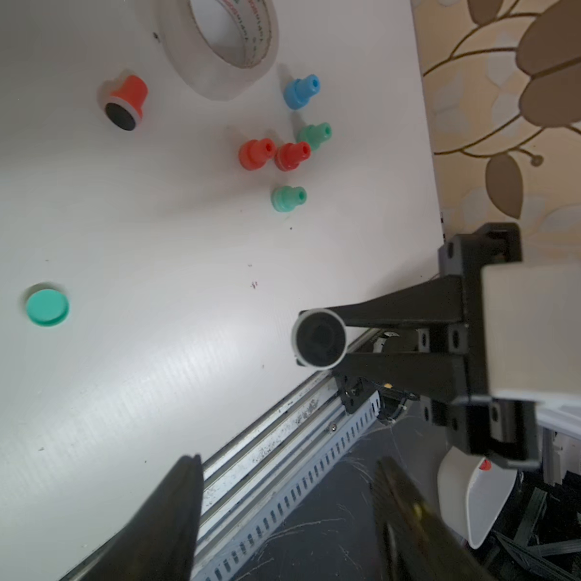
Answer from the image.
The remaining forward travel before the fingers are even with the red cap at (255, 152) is 28.0 centimeters.
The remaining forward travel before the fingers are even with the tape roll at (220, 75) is 26.5 centimeters.
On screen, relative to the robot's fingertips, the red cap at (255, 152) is higher.
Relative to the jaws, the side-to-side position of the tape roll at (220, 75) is 5.9 centimeters to the left.
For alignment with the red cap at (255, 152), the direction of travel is left.
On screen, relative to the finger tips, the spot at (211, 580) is lower.
